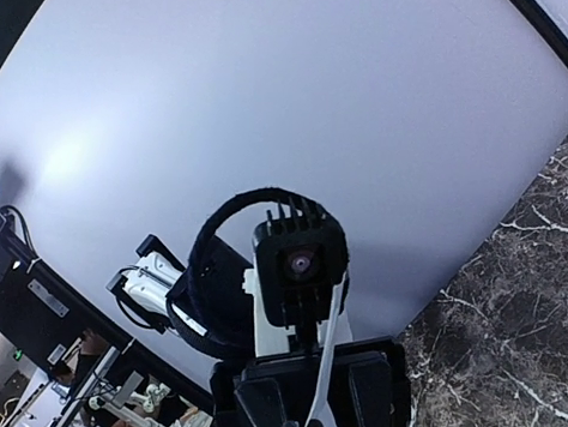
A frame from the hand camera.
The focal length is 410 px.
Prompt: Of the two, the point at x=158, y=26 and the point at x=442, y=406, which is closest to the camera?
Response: For the point at x=158, y=26 versus the point at x=442, y=406, closer to the camera is the point at x=442, y=406.

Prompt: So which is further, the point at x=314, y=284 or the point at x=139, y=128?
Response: Of the point at x=314, y=284 and the point at x=139, y=128, the camera is farther from the point at x=139, y=128.

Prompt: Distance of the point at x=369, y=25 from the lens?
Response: The camera depth at the point at x=369, y=25 is 65.5 cm.

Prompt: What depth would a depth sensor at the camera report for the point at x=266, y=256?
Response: The camera is separated from the point at x=266, y=256 by 17.2 cm.

